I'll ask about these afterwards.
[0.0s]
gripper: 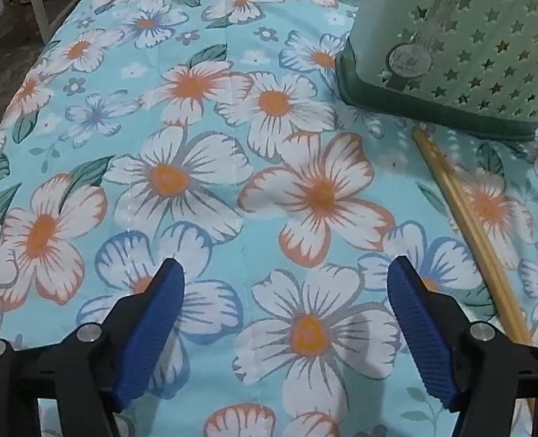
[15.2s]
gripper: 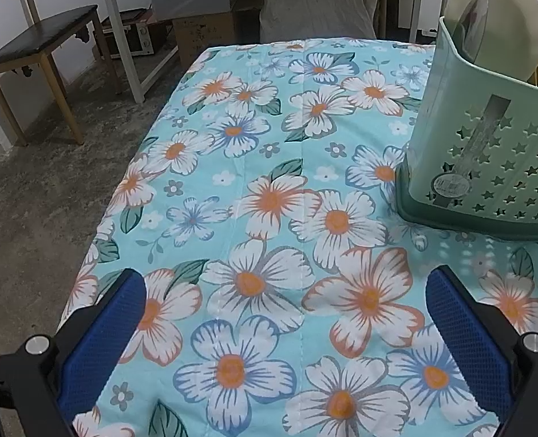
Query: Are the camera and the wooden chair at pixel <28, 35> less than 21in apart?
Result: nope
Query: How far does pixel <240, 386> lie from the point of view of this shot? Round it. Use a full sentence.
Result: The camera sees pixel <240, 386> at a depth of 7in.
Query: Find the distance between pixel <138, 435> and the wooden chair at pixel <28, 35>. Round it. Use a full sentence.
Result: In the real scene, pixel <138, 435> and the wooden chair at pixel <28, 35> are separated by 56in, point to point.
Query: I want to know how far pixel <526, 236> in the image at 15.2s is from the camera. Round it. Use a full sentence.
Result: Relative to the camera, pixel <526, 236> in the image at 15.2s sits at a depth of 9in.
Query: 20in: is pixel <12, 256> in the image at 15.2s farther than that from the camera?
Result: yep
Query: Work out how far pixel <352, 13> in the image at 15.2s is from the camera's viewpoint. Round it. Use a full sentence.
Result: The scene depth at pixel <352, 13> in the image at 15.2s is 50in.
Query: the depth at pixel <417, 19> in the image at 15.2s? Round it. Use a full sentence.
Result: The z-distance from the camera to pixel <417, 19> in the image at 15.2s is 52in.
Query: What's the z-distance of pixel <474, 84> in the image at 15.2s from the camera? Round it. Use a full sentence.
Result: Pixel <474, 84> in the image at 15.2s appears at a camera distance of 6in.
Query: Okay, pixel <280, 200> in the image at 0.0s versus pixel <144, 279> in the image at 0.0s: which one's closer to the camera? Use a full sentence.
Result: Between pixel <280, 200> in the image at 0.0s and pixel <144, 279> in the image at 0.0s, the lens is nearest to pixel <144, 279> in the image at 0.0s.
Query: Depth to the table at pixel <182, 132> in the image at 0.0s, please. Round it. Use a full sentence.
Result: In camera coordinates, the table at pixel <182, 132> in the image at 0.0s has a depth of 7in.
